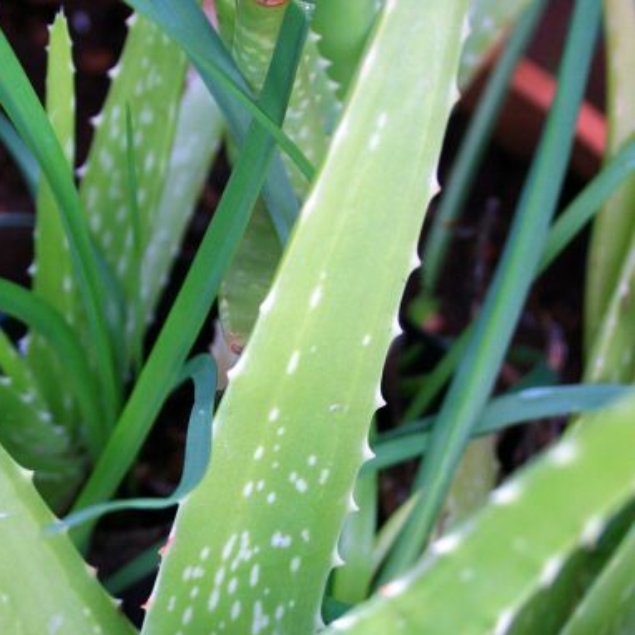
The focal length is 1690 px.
Q: For this image, determine the depth of the green plant stem at column 196, row 281.
A: approximately 0.493 m
Q: What's the additional depth of the curved aloe leaf at column 54, row 233 compared with point column 290, row 328?
A: approximately 0.138 m
Q: Calculate the distance from the curved aloe leaf at column 54, row 233 to the green plant stem at column 196, row 281.
A: approximately 0.111 m
Q: What's the camera's distance to point column 331, row 462?
A: approximately 0.470 m
Q: Quick check: how far is point column 331, row 462 from point column 290, row 328?
A: approximately 0.043 m
Q: Estimate depth: point column 293, row 521.
A: approximately 0.479 m
Q: In this image, is point column 286, row 531 over 1 m away from the camera?
A: no
